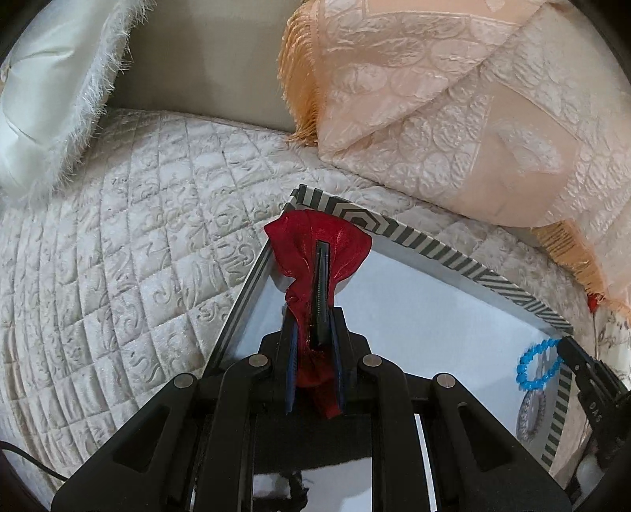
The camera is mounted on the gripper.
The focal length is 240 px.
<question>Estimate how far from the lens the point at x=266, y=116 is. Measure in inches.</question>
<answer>9.1in</answer>
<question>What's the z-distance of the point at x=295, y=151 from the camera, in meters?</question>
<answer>0.217m</answer>
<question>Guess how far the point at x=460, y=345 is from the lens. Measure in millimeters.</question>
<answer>152mm</answer>
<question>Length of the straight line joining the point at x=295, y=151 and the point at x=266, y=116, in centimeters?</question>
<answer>6.5cm</answer>
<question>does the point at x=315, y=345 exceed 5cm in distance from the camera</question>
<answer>Yes</answer>
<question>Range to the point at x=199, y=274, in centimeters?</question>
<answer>14.9cm</answer>
